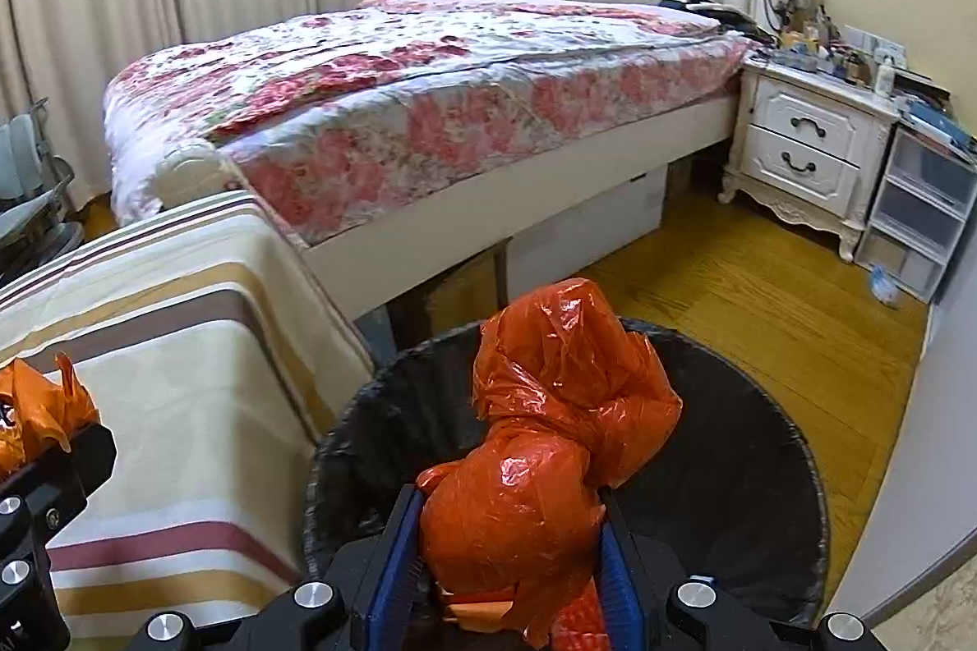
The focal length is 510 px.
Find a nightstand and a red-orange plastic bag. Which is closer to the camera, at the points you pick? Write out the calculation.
Nightstand: at (809, 135), depth: about 125.4 cm
Red-orange plastic bag: at (577, 398), depth: about 10.7 cm
Comparison: 10.7 < 125.4
Closer to the camera: red-orange plastic bag
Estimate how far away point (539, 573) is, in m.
0.10
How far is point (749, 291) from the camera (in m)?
1.27
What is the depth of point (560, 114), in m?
0.91
